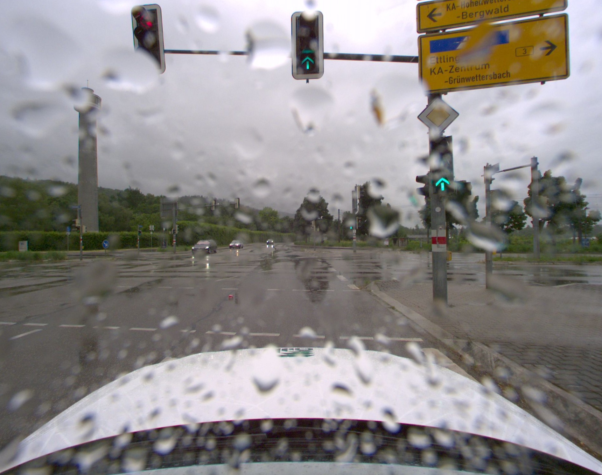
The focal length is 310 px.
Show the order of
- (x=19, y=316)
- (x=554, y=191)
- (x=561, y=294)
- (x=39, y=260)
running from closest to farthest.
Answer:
(x=19, y=316) → (x=561, y=294) → (x=39, y=260) → (x=554, y=191)

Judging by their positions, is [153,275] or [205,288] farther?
[153,275]

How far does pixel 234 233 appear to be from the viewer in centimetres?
7214

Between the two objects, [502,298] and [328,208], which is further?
[328,208]

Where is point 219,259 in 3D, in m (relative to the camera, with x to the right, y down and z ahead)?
(-5.93, 1.54, 21.91)

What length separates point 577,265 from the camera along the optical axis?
51.9 ft

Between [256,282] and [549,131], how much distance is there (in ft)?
27.0

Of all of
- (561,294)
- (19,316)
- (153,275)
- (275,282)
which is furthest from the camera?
(153,275)

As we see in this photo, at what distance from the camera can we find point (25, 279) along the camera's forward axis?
38.8 feet

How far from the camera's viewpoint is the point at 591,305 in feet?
22.2

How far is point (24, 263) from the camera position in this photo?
75.6ft

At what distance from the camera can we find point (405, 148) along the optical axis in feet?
22.5

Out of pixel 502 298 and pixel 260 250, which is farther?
pixel 260 250

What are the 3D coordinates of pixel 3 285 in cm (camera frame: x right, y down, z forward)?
(-1032, 166, 1016)

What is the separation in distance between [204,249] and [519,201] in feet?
159

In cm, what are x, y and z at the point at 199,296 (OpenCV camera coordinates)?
(-268, 151, 792)

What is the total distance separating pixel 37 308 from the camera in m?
6.62

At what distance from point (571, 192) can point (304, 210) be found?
33662 millimetres

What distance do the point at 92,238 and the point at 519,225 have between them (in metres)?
64.6

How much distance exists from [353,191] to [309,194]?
76.7 ft

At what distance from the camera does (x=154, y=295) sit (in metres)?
7.98

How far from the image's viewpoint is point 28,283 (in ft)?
35.0

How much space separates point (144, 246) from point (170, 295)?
4800 centimetres
